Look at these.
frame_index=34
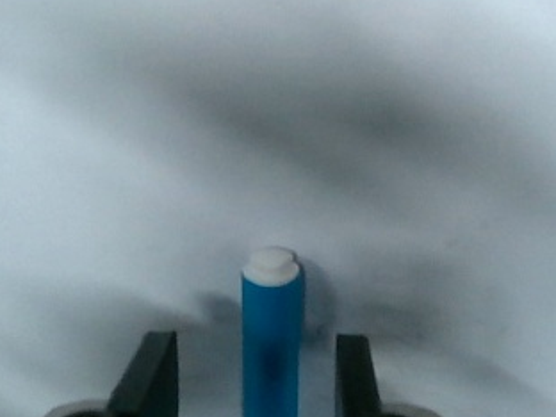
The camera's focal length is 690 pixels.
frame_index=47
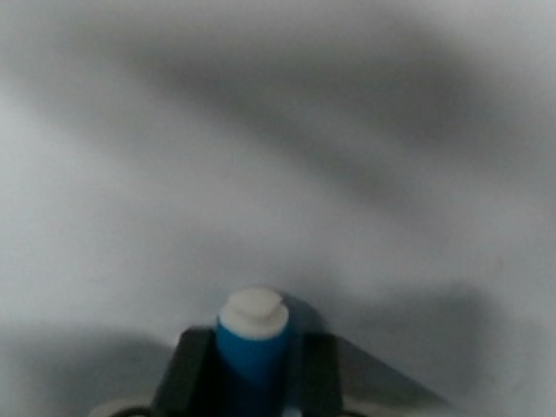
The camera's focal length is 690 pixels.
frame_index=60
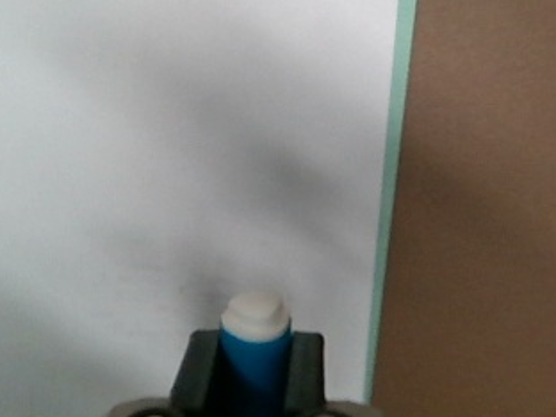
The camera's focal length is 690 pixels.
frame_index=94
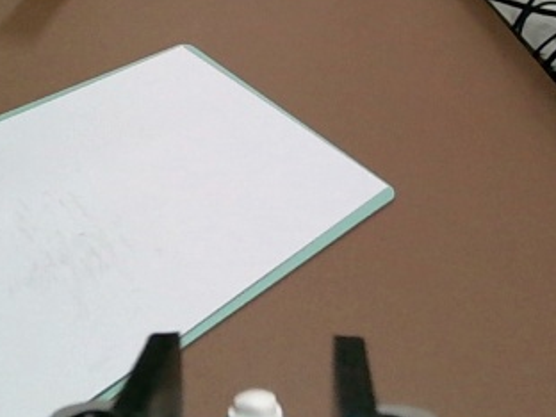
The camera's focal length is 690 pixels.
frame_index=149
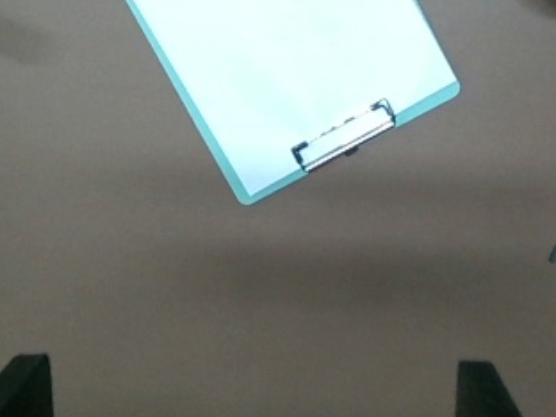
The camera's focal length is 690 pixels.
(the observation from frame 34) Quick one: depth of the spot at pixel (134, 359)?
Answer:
5.9 inches.
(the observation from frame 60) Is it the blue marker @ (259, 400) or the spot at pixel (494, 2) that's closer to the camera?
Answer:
The blue marker @ (259, 400).
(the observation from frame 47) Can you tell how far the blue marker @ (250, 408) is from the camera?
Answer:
6.0 inches.
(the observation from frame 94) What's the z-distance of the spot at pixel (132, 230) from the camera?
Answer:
15.7 inches.
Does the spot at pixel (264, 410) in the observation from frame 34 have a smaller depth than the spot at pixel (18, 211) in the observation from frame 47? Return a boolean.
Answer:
False
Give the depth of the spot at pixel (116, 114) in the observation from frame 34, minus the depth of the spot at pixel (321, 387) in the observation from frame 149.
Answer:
-18.9 inches.
